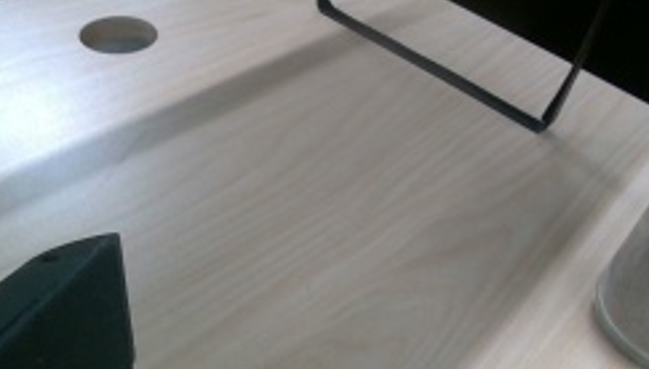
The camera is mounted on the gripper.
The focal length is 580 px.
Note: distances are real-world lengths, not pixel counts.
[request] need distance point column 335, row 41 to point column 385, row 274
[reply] 18.9 cm or so.
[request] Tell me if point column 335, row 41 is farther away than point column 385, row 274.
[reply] Yes
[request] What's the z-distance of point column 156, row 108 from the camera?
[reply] It's 30.8 cm away.
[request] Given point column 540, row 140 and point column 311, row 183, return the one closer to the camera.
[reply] Point column 311, row 183 is closest.
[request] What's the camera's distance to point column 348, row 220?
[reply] Around 26.4 cm.
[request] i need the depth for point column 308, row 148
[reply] Close to 29.7 cm.
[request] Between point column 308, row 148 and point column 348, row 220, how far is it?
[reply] That's roughly 5.2 cm.
